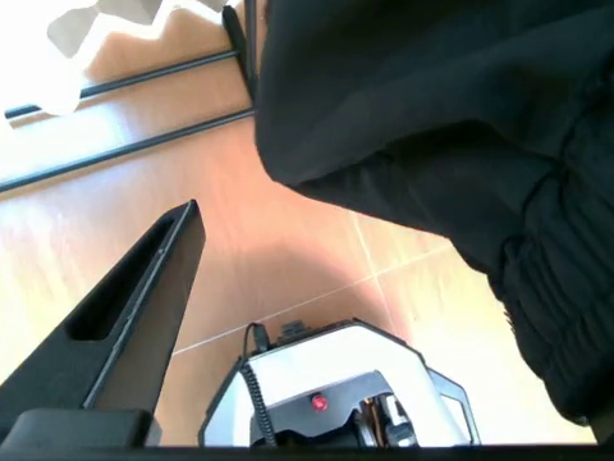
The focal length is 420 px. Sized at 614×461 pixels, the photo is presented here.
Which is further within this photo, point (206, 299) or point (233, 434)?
point (206, 299)

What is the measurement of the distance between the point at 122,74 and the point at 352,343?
87.5cm

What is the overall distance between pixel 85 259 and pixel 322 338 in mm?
621

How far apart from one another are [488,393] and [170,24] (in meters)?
1.31

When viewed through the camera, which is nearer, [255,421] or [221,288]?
[255,421]

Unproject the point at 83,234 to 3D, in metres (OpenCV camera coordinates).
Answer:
(-0.539, 0.011, 1.045)

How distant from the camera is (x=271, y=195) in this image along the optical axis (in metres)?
1.10

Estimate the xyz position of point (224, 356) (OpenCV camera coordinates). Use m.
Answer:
(-0.204, 0.316, 1.061)

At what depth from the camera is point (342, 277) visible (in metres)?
1.11

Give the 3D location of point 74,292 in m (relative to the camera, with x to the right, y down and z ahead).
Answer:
(-0.554, 0.149, 1.031)

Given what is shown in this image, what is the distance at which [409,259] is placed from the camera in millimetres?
1137

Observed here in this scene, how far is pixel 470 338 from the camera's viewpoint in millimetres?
1145

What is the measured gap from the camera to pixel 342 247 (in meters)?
1.12

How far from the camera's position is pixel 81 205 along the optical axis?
3.440 feet

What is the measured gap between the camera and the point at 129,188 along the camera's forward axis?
41.94 inches

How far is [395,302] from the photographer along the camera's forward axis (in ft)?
3.69

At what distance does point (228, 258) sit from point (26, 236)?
0.47 metres

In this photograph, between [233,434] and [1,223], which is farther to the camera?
[1,223]

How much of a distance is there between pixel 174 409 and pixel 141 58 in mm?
887

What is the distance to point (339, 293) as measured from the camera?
1107 millimetres

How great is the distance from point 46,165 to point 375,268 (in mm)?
858
